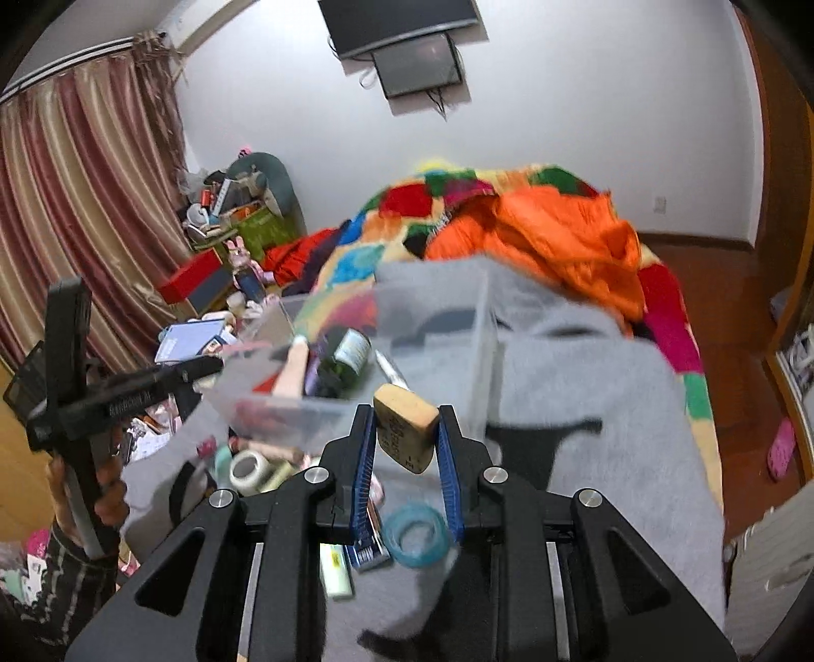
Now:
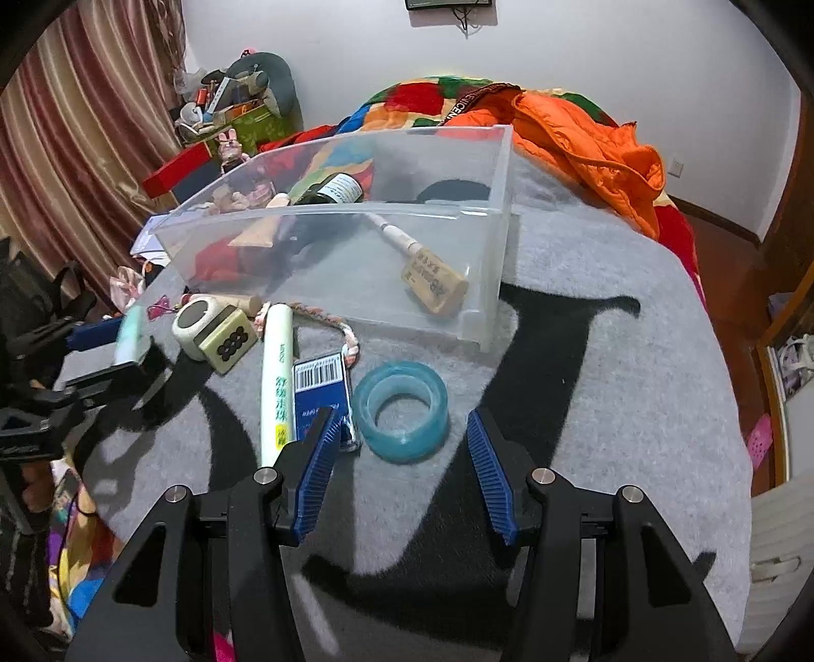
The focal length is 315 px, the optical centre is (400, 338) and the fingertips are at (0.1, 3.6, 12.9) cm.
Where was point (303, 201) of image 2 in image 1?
[323, 360]
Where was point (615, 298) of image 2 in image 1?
[580, 422]
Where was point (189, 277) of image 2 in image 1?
[230, 419]
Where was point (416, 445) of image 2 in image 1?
[428, 557]
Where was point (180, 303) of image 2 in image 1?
[229, 449]
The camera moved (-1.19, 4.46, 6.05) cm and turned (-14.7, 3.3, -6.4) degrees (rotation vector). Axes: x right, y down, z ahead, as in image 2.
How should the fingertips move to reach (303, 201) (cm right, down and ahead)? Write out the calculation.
Same point in image 1: (323, 360)
Lens distortion: too large to triangulate
Depth ~ 21.7 cm
Right of the camera ~ -7.4 cm
Down from the camera ~ -10.5 cm
Offset = (right, down, depth) - fingertips = (-7.4, -10.5, 21.7) - (0.1, 3.6, 12.9) = (-7.5, -14.1, 8.8) cm
If I closed now, would that point be between the fingertips? no
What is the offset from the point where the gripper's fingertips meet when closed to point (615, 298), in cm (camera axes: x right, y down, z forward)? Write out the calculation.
Same point in image 1: (580, 422)
Lens distortion: too large to triangulate
Depth ~ 15.2 cm
Right of the camera ~ 12.6 cm
Down from the camera ~ -2.3 cm
Offset = (right, down, depth) - fingertips = (12.6, -2.3, 15.2) - (0.1, 3.6, 12.9) = (12.5, -5.9, 2.3) cm
If I closed now, would that point be between the fingertips? no
